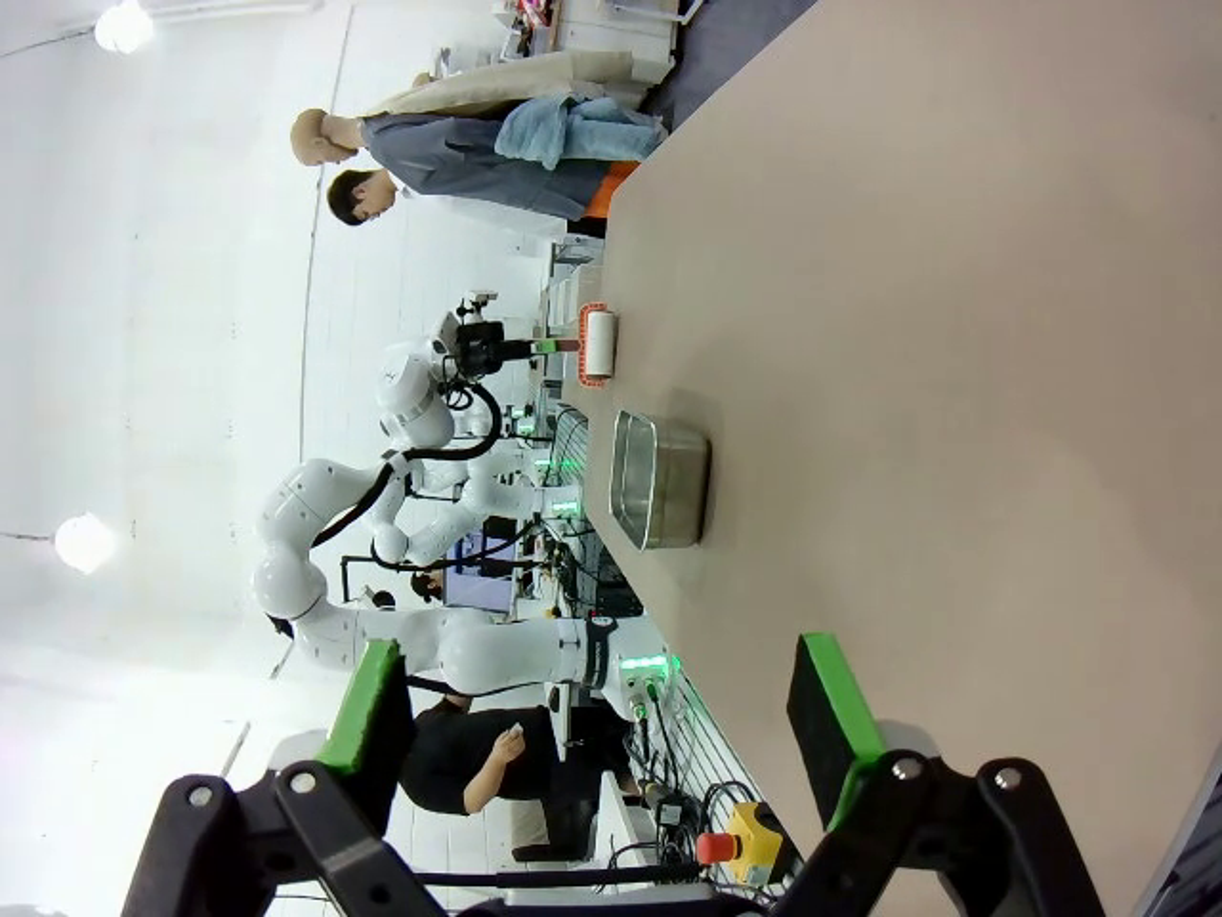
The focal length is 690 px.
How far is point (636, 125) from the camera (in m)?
1.69
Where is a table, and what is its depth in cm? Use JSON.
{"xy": [917, 287], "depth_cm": 33.9}
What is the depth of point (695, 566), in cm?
66.3
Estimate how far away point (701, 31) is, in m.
3.53
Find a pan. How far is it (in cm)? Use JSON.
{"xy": [659, 480], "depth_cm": 61.4}
